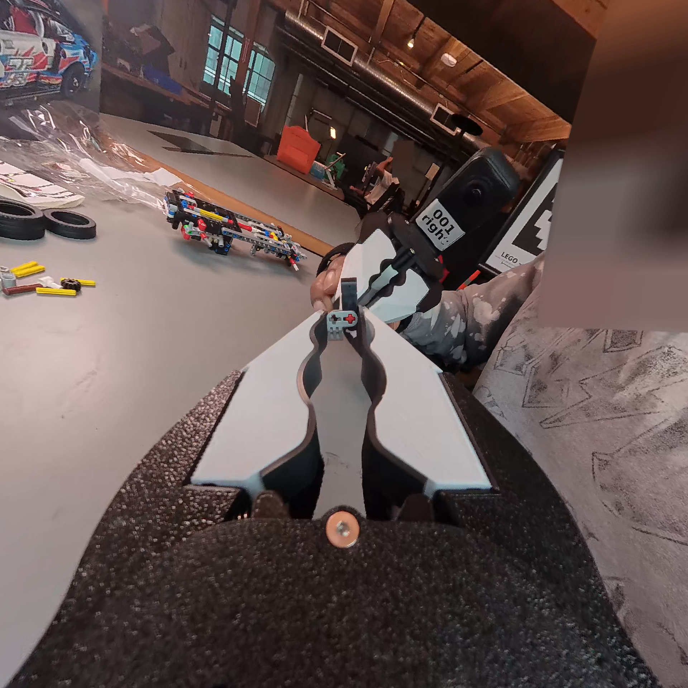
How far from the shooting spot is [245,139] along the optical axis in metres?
3.60

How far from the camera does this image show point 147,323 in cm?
26.6

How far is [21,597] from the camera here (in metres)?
0.12

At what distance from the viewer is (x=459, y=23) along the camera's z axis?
3.11 metres

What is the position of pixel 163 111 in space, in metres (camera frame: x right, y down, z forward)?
(-1.848, -2.386, 2.963)

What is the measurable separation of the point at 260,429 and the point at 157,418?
0.542ft

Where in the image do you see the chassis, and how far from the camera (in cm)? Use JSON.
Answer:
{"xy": [230, 229], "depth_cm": 42.8}

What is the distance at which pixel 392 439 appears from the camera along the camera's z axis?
0.240 ft

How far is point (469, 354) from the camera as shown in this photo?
460mm

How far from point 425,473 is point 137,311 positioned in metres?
0.30

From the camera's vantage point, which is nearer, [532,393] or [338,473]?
[338,473]

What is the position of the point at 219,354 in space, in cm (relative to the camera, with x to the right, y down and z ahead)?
(-11.8, 1.0, 27.5)

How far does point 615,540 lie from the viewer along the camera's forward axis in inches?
6.99

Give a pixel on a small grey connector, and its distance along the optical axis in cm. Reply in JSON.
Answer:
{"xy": [340, 322], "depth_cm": 14.3}

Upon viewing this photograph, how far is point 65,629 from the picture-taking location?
0.04 meters

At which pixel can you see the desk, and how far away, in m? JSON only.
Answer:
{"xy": [130, 372], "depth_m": 0.217}

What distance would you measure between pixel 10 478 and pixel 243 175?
96.4 cm

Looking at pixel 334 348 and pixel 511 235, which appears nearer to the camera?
pixel 334 348

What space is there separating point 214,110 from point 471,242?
13.716ft

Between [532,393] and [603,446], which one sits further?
[532,393]
